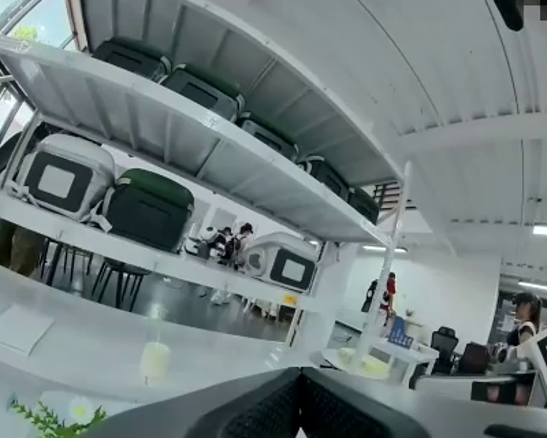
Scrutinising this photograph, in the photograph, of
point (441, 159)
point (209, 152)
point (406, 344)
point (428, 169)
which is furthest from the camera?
point (428, 169)

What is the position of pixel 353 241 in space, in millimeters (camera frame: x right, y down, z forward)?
(518, 136, 1271)

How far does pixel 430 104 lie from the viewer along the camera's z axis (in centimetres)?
154.4

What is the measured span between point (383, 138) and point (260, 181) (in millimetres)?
1625

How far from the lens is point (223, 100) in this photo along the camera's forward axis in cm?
72.9

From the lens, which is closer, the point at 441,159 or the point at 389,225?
the point at 441,159

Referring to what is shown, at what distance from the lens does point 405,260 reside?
4.33 meters

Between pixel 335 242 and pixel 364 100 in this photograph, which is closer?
pixel 335 242

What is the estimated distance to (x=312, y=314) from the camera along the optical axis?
140.1 centimetres

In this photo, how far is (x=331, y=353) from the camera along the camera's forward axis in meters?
1.22

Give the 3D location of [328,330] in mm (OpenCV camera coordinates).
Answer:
(418, 847, 1381)

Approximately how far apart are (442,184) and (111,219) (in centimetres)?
330.1

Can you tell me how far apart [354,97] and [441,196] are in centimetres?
203.5

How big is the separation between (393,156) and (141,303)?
335.9 cm

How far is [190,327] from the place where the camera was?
104.1 centimetres

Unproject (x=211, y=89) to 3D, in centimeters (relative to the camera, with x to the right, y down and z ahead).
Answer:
(-22.6, -46.9, 70.8)

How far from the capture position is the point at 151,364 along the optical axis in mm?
490

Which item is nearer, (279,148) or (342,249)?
(279,148)

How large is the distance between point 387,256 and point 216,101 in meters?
1.09

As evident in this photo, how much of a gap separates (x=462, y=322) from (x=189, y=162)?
5.00m

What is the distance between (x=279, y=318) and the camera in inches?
134.13

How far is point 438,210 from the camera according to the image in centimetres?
267.8

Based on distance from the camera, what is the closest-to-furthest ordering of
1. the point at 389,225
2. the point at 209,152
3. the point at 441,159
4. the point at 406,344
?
the point at 209,152, the point at 406,344, the point at 441,159, the point at 389,225
